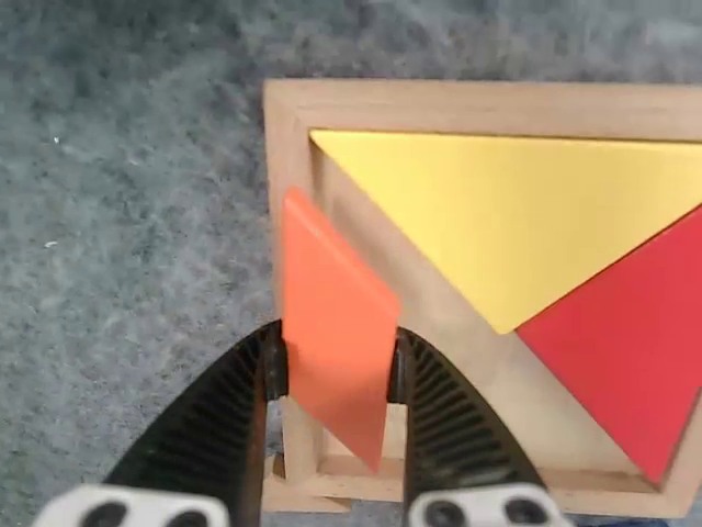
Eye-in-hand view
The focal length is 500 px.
Question: the orange parallelogram near (335,318) vs the red triangle near (625,342), which is further away
(A) the orange parallelogram (B) the red triangle
Answer: B

Question: Compare the depth of the surface at (297,478) and the surface at (439,44). Which is farther?
(A) the surface at (439,44) (B) the surface at (297,478)
Answer: B

Question: How far off is the surface at (140,73) from whoever took this picture?
Answer: 5 inches.

Question: Distance of the square wooden tray near (287,132) from the lens?
(A) 9 inches (B) 39 inches (C) 19 inches (D) 4 inches
Answer: D

Question: How far does the camera sit from the large yellow triangle near (505,210)?
(A) 7 inches (B) 5 inches
Answer: B

Question: Quick one: the surface at (354,49) nearer the lens than the surface at (38,315)?
(A) Yes (B) No
Answer: A

